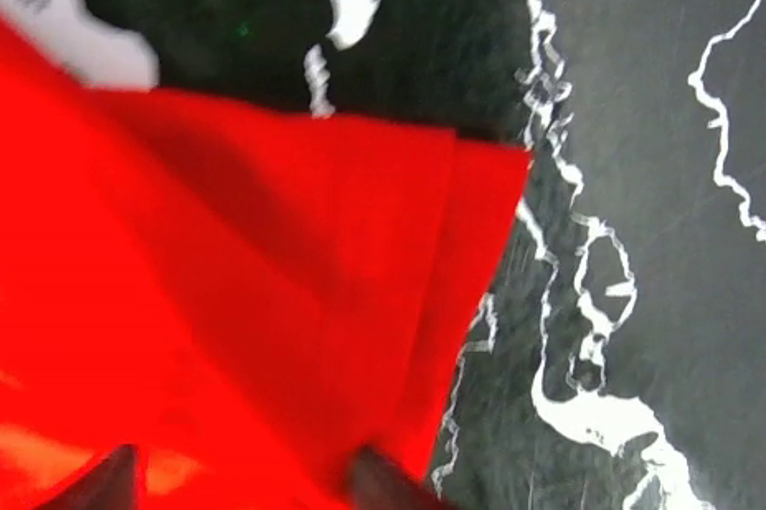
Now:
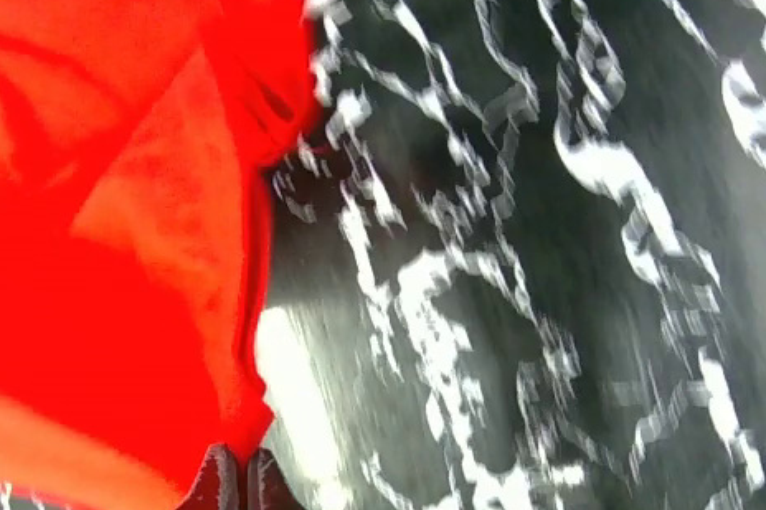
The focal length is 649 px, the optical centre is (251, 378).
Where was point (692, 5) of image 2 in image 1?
out of view
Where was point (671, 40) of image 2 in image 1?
[726, 250]
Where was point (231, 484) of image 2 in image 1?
on the gripper
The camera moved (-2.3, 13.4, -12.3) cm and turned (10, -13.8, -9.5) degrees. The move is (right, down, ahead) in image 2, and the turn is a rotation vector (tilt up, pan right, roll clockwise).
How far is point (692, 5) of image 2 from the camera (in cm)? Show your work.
Match in image 1: out of view, so can't triangulate
Depth by eye ≈ 22.2 cm
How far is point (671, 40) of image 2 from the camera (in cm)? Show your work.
Match in image 1: (726, 250)
Lens distortion: too large to triangulate
Depth by eye ≈ 22.7 cm
